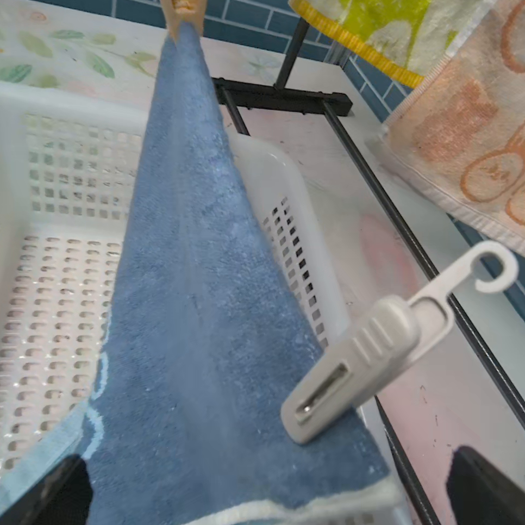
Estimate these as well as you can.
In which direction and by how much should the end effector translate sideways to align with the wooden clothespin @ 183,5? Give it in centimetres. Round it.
4 centimetres to the left
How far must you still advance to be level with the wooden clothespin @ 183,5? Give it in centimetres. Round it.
17 centimetres
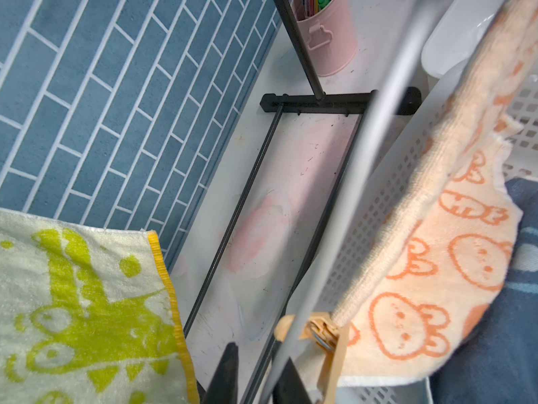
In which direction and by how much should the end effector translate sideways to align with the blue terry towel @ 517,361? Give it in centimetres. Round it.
20 centimetres to the right
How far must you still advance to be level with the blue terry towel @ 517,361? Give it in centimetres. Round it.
5 centimetres
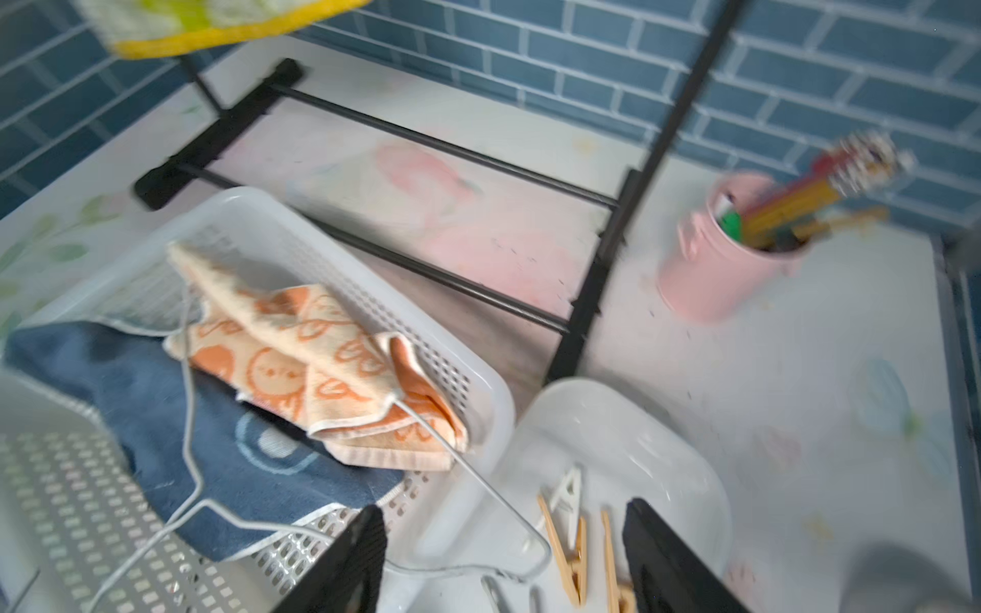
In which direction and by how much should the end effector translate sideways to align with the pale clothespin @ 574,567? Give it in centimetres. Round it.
6 centimetres to the right
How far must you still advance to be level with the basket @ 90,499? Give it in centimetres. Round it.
11 centimetres
